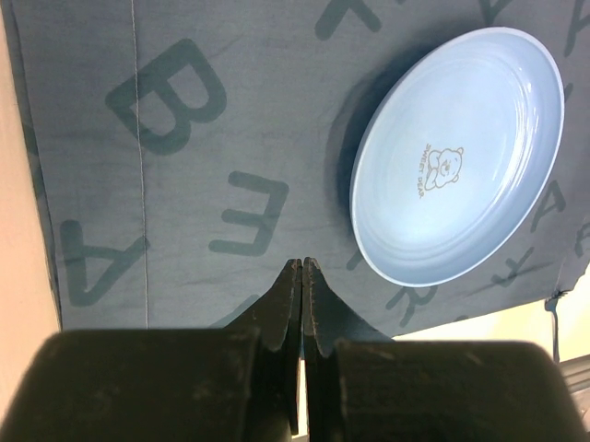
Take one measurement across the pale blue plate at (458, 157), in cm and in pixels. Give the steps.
Physical size ≈ 19.4 cm
Edge pixels: (393, 281), (518, 30)
Apparent size = √((518 − 393)² + (281 − 30)²) = 280 px
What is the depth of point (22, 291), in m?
0.203
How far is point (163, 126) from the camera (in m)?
0.195
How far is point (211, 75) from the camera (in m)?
0.194
